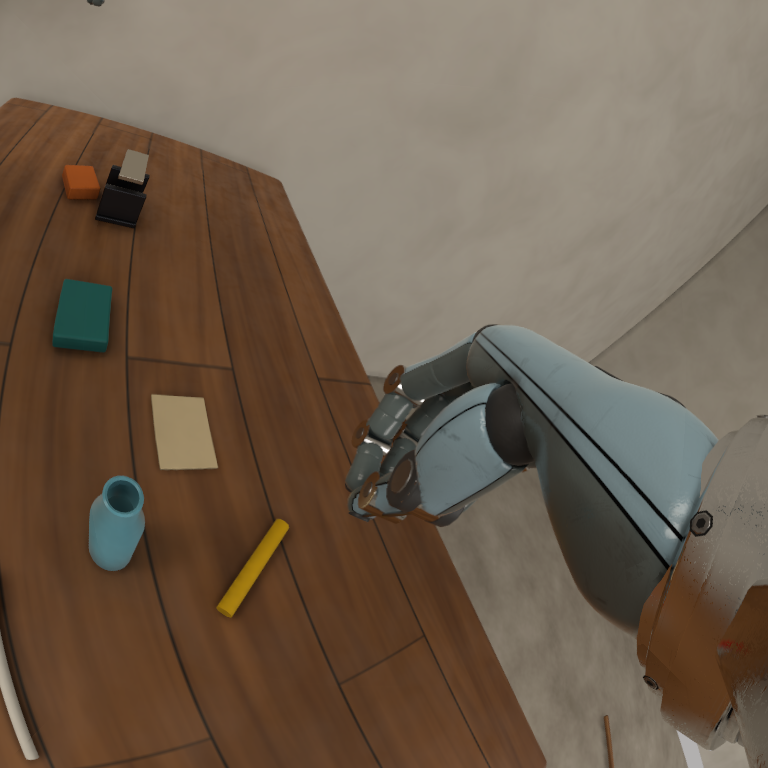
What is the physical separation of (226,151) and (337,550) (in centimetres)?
91.4

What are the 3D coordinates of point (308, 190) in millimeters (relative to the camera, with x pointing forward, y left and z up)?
(976, 213, 545)

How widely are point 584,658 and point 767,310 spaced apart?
136.77 inches

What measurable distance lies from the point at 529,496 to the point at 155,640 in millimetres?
2604

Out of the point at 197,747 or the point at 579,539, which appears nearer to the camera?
the point at 579,539

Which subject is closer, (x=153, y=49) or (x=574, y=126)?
(x=153, y=49)

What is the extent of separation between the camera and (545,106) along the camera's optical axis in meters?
0.950

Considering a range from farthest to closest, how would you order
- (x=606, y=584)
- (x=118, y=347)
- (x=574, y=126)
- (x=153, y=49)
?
(x=574, y=126) → (x=153, y=49) → (x=118, y=347) → (x=606, y=584)

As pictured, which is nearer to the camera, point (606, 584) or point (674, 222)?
point (606, 584)

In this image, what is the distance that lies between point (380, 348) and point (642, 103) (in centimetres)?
165.1

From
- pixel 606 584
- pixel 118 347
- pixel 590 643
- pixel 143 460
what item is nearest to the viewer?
pixel 606 584

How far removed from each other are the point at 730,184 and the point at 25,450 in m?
3.471

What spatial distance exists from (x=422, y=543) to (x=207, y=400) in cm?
29.0

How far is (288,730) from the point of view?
7.96 inches

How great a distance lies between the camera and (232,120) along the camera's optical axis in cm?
70.8

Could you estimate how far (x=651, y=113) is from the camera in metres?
1.047

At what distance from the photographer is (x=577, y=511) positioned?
6.2 cm

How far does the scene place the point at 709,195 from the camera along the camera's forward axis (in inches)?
68.00

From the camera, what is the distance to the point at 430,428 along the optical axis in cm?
12.3

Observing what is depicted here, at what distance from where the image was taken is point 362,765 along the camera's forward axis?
208 mm

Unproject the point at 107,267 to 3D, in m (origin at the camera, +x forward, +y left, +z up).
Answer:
(0.346, 0.315, 0.133)

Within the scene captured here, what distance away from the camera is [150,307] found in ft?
1.192

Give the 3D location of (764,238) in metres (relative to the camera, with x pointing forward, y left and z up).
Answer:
(2.285, -3.803, 1.454)
